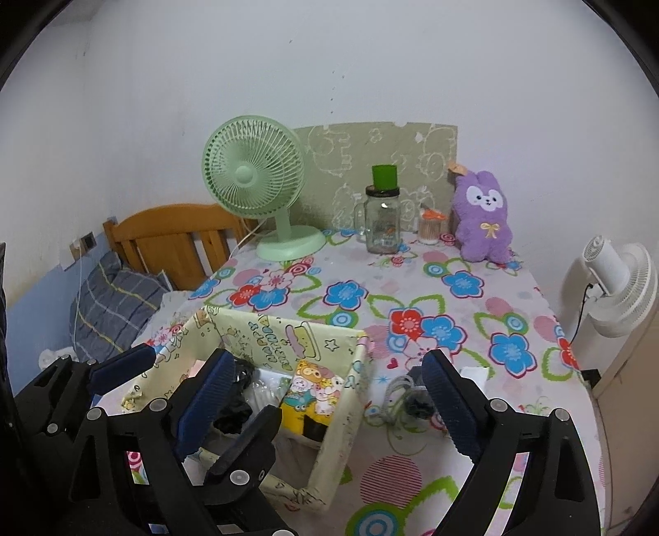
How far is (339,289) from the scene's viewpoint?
17.56 inches

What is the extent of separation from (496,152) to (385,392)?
0.587 meters

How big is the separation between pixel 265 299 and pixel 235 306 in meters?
0.057

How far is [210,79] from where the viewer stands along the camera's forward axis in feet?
1.639

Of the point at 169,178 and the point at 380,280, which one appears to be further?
the point at 169,178

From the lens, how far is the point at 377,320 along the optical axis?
1.212 ft

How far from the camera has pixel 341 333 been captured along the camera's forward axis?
0.225m

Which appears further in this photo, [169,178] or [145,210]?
[145,210]

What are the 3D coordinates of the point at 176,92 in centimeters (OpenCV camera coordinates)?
(-48.3, -60.9, 53.1)

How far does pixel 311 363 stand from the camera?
22.8 cm

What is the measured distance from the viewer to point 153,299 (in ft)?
2.615

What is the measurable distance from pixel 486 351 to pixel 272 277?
1.339ft

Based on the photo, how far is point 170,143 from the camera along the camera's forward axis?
2.102 feet

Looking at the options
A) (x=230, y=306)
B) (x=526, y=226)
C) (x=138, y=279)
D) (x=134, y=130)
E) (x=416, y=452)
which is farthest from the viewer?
(x=138, y=279)

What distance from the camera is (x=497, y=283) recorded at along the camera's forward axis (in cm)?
40.2

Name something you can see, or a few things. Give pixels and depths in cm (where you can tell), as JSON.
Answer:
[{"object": "white fan", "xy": [618, 285]}, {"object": "grey rolled cloth", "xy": [420, 404], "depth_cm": 21.6}, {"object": "purple plush rabbit", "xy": [484, 219], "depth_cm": 44.4}, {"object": "wooden bed", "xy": [173, 235], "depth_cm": 82.0}, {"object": "green lid", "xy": [385, 177], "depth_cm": 45.6}, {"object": "green desk fan", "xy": [258, 186], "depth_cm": 43.1}]

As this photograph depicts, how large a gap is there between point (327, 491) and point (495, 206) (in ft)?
1.856

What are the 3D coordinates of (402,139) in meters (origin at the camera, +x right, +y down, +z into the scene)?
(0.177, -0.339, 0.512)
